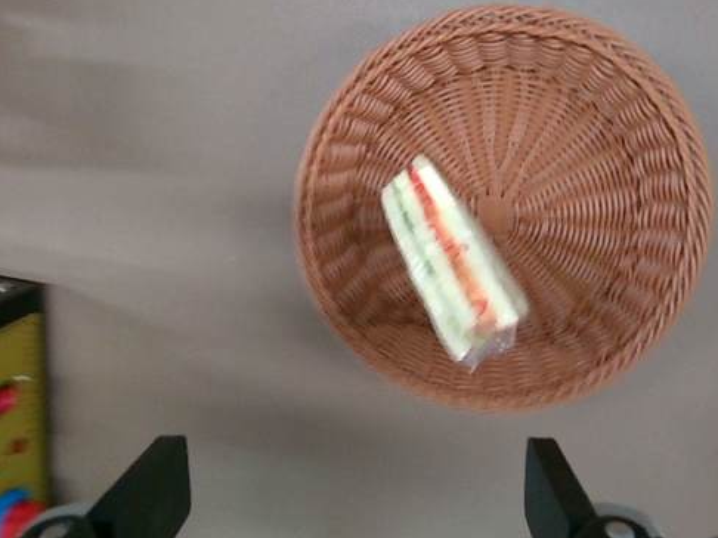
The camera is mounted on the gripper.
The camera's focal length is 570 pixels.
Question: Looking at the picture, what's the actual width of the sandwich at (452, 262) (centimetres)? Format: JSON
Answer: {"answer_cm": 5.6}

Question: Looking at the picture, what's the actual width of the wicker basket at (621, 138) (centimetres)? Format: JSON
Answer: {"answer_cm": 28.9}

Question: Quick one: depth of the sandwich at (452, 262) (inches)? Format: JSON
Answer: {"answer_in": 14.7}

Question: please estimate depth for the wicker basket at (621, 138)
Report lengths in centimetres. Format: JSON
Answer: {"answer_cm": 42.4}

